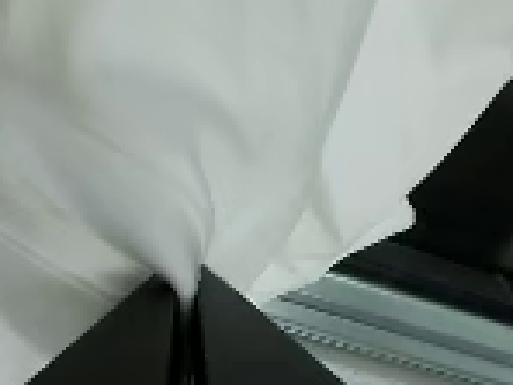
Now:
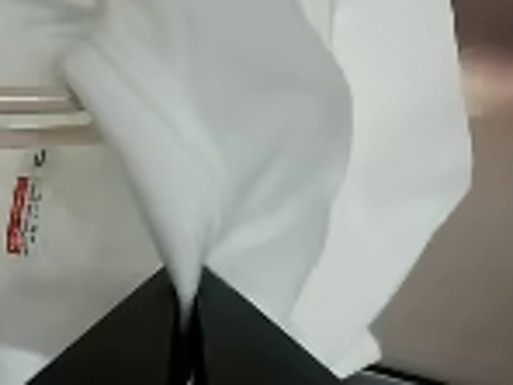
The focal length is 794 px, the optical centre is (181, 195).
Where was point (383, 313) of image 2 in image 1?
[418, 181]
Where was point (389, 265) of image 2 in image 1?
[441, 127]
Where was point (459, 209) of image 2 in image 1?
out of view
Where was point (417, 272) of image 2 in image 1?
[467, 137]
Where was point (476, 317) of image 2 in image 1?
out of view
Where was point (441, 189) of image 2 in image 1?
out of view
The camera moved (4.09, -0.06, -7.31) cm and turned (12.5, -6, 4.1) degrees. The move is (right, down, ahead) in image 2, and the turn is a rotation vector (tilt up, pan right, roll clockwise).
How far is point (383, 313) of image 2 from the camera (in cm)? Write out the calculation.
Same point in image 1: (418, 181)
Lens distortion: small
Corrected for the turn = (418, 181) rotated by (-12.5, 6, -4.1) degrees = (522, 338)
Disparity in x = 522 - 383 = 139 px
Pixels from centre = 522 - 181 = 341 px
Depth = (focal length × move right - pixels from centre × move ahead) / disparity = (794 × 4.09 - 341 × (-7.31)) / 139 = (3247.46 - (-2492.71)) / 139 = 5740.17 / 139 = 41.3 cm
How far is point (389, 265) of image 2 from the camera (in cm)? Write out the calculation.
Same point in image 1: (441, 127)
Lens distortion: small
Corrected for the turn = (441, 127) rotated by (-12.5, 6, -4.1) degrees = (538, 279)
Disparity in x = 538 - 389 = 149 px
Pixels from centre = 538 - 181 = 357 px
Depth = (focal length × move right - pixels from centre × move ahead) / disparity = (794 × 4.09 - 357 × (-7.31)) / 149 = (3247.46 - (-2609.67)) / 149 = 5857.13 / 149 = 39.3 cm
